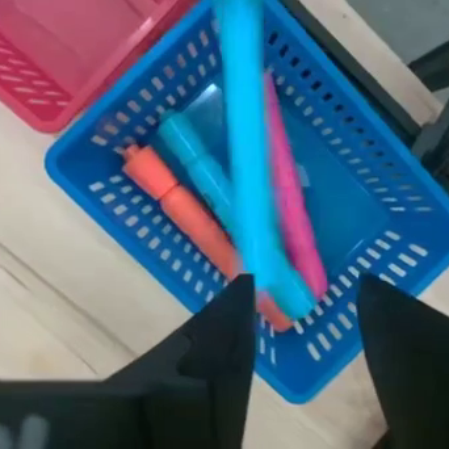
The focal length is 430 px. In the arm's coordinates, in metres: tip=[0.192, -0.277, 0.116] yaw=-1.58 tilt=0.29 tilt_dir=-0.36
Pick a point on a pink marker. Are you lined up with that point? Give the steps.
Pink marker: pixel (294, 221)
Spot straight below the gripper: (268, 236)
Error right in the picture ≈ 0.016 m
Error up in the picture ≈ 0.005 m
Picture right, in the arm's axes = (cos(yaw), sin(yaw)) = (cos(-1.58), sin(-1.58)) = (-0.009, -1.000)
Picture up, in the arm's axes = (-sin(yaw), cos(yaw)) = (1.000, -0.009)
Move = error right * picture right + error up * picture up = 0.016 * (-0.009, -1.000) + 0.005 * (1.000, -0.009) = (0.005, -0.016) m
Goal = tip + move = (0.192, -0.277) + (0.005, -0.016) = (0.197, -0.293) m
Length of the move = sqrt(0.005^2 + (-0.016)^2) = 0.017 m
Lined up (within 0.02 m)? 0.017 < 0.02, so yes
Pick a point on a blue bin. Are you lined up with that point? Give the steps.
Blue bin: pixel (390, 225)
Spot straight below the gripper: (268, 236)
Error right in the picture ≈ 0.072 m
Error up in the picture ≈ 0.001 m
Picture right, in the arm's axes = (cos(yaw), sin(yaw)) = (cos(-1.58), sin(-1.58)) = (-0.009, -1.000)
Picture up, in the arm's axes = (-sin(yaw), cos(yaw)) = (1.000, -0.009)
Move = error right * picture right + error up * picture up = 0.072 * (-0.009, -1.000) + 0.001 * (1.000, -0.009) = (0.000, -0.072) m
Goal = tip + move = (0.192, -0.277) + (0.000, -0.072) = (0.192, -0.349) m
Length of the move = sqrt(0.000^2 + (-0.072)^2) = 0.072 m
Lined up (within 0.02 m)? 0.072 >= 0.02, so no
